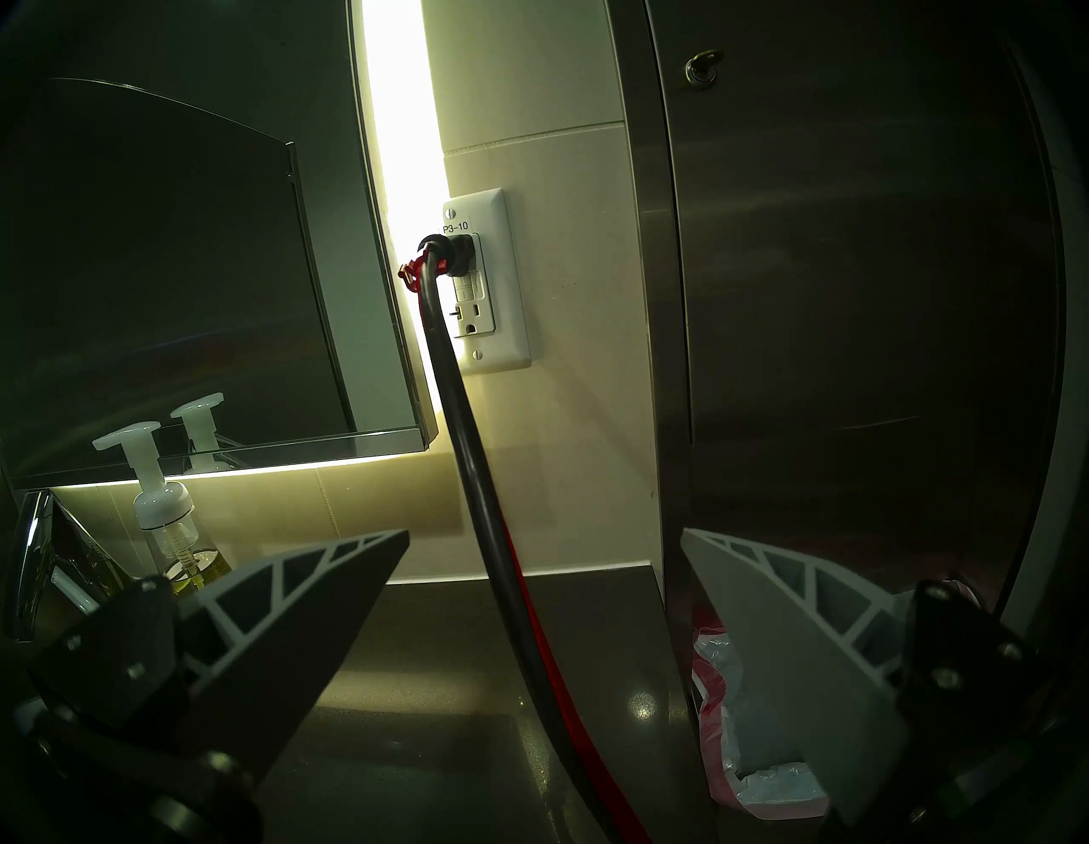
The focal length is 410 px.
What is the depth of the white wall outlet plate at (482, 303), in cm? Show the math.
Physical size ≈ 12.1 cm
Opposite edges: (463, 196), (493, 371)
Apparent size = √((493 - 463)² + (371 - 196)²) = 178 px
Depth = focal length · physical size / apparent size = 410 · 12.1 / 178 = 27.9 cm
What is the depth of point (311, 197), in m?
0.222
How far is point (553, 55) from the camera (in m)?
0.237
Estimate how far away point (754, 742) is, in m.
0.251
